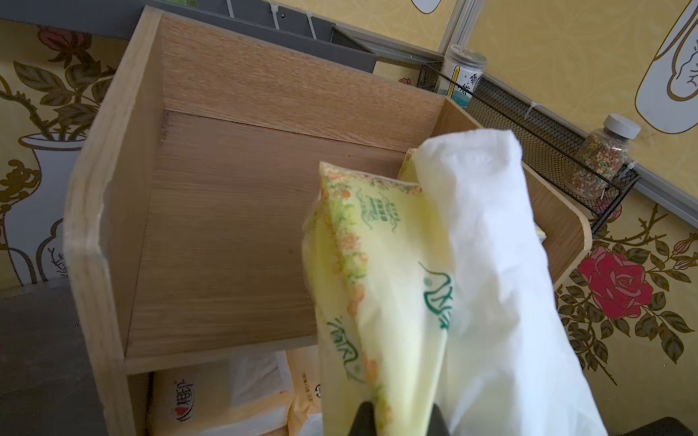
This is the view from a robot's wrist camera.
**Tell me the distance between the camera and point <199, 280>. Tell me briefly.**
About 20.5 cm from the camera.

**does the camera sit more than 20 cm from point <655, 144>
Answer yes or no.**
Yes

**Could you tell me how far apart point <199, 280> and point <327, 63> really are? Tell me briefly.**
About 25.1 cm apart.

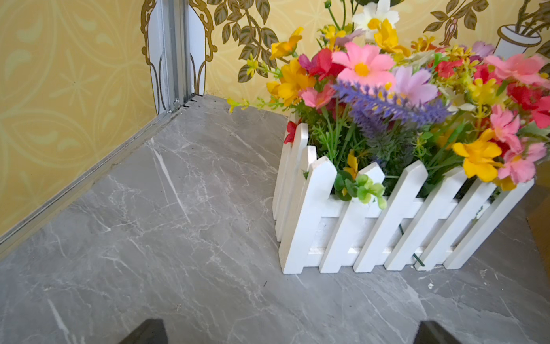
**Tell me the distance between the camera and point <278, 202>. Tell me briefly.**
About 27.1 cm from the camera.

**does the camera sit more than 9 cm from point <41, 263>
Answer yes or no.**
Yes

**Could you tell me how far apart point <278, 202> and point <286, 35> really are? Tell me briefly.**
About 31.2 cm apart.

